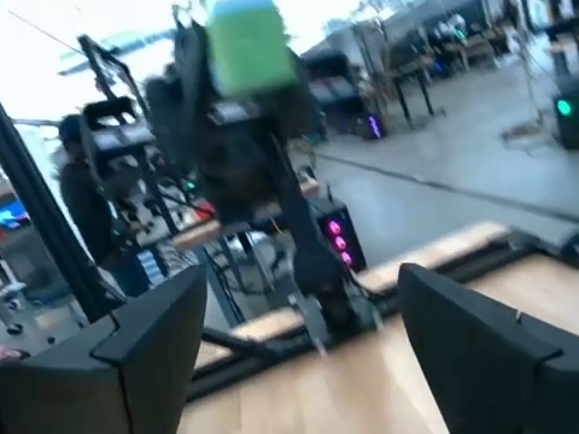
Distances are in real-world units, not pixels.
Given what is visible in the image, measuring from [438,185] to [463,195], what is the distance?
477mm

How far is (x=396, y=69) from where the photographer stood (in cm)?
574.1

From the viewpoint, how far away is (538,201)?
277.5 cm

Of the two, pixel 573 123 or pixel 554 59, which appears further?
pixel 554 59

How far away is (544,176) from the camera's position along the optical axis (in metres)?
3.11

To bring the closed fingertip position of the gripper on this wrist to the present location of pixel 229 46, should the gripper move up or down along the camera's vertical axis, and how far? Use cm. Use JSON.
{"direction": "up", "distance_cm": 9.1}

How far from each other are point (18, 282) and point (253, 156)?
160.99 inches

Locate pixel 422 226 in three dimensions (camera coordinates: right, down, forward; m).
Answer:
(1.031, 0.069, 3.101)

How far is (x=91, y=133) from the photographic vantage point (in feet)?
0.74

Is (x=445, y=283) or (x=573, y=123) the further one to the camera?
(x=573, y=123)

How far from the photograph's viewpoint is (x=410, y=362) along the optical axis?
1.899 ft

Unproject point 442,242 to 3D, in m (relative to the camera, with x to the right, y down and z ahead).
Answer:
(0.328, 0.056, 0.862)

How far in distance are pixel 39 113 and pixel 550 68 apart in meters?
5.13

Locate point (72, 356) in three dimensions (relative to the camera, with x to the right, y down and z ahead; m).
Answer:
(-0.033, 0.021, 0.058)

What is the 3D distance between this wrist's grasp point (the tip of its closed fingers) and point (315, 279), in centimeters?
55.4

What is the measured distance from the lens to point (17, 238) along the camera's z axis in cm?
337.9

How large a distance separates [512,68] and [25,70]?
616.4 cm

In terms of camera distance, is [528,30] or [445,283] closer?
[445,283]

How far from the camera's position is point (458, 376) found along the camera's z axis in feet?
0.27

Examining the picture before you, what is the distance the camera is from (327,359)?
65.3cm

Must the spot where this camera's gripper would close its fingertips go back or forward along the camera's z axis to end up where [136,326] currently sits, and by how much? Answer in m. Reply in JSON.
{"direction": "back", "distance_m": 0.041}

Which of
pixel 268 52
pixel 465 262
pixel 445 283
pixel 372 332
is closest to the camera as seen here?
pixel 445 283

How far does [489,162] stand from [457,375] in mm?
4245

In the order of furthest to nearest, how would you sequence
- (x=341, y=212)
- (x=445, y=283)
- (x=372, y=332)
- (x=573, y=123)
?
(x=573, y=123)
(x=341, y=212)
(x=372, y=332)
(x=445, y=283)

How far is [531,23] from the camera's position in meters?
3.90

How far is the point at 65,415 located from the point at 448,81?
657.1cm

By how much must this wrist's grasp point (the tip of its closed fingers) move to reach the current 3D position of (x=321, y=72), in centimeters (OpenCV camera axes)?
(1.8, -12.2, 17.4)
